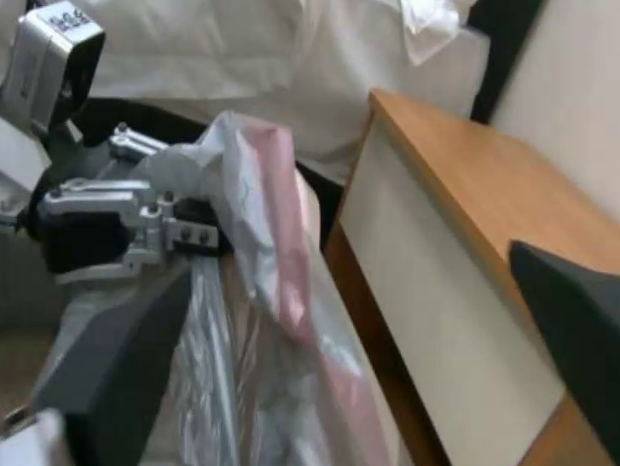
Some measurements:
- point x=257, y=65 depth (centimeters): 52
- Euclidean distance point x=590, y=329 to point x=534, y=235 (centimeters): 36
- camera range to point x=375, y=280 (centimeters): 55
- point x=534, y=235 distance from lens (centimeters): 42
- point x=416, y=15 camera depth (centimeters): 62
